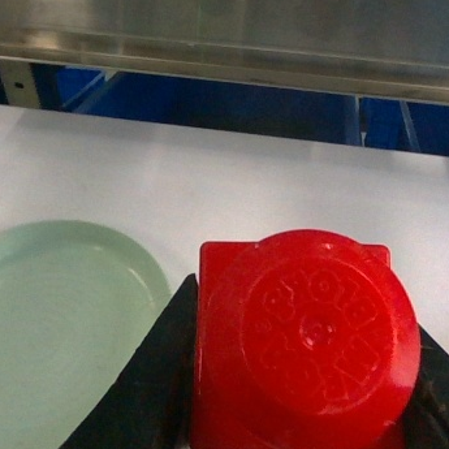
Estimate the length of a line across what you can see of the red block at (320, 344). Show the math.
Physical size ≈ 3.1 cm
Edges: (196, 338), (419, 349)
Apparent size = √((419 − 196)² + (349 − 338)²) = 223 px
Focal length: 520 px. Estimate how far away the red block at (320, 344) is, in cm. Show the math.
Depth = focal length × physical size / apparent size = 520 × 3.1 / 223 = 7.2 cm
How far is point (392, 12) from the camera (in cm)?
39.1
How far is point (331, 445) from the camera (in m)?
0.068
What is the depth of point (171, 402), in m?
0.067
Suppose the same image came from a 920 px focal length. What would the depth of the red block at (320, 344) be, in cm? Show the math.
Depth = focal length × physical size / apparent size = 920 × 3.1 / 223 = 12.8 cm
